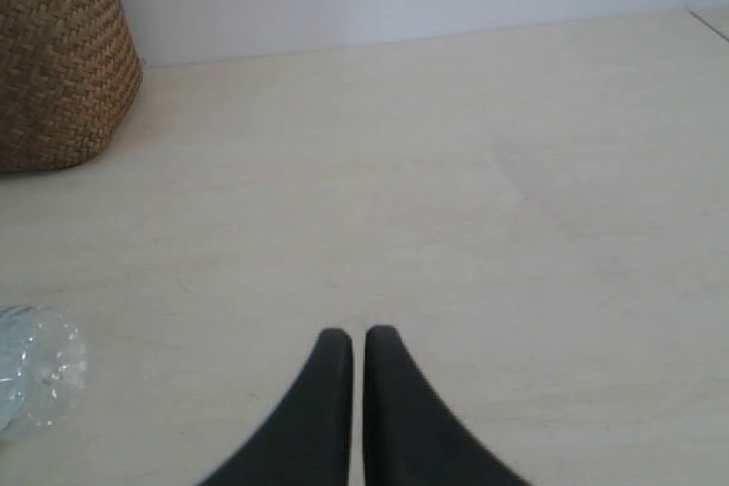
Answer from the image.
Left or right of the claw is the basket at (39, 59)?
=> Left
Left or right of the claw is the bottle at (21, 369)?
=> Left
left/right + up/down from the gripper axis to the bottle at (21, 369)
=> Left by 15.6 cm, down by 10.0 cm
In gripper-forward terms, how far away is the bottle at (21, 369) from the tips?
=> Approximately 14.5 cm
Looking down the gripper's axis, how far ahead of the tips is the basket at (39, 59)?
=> Approximately 36.2 cm
